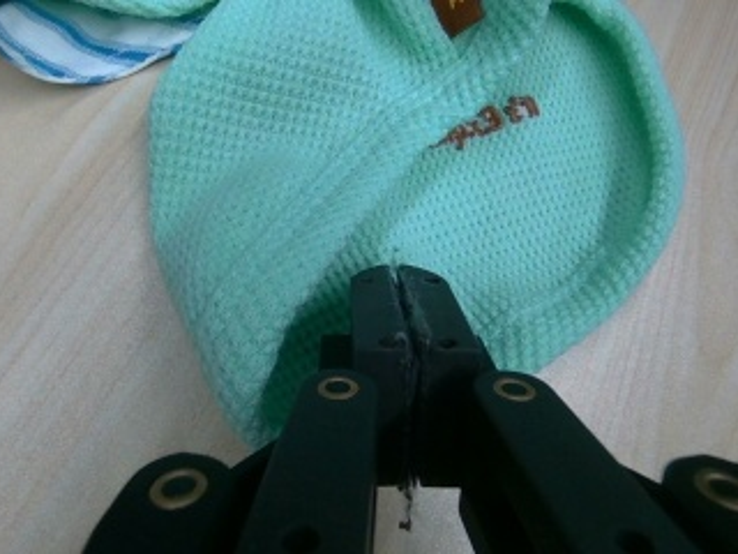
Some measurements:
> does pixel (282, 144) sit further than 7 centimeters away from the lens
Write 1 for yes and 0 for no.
1
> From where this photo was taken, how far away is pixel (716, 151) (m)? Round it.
About 0.15 meters from the camera.
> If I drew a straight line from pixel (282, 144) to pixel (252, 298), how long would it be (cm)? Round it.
Close to 4 centimeters.
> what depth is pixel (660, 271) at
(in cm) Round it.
The camera is 13 centimeters from pixel (660, 271).
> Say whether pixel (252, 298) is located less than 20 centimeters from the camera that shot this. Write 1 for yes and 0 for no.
1
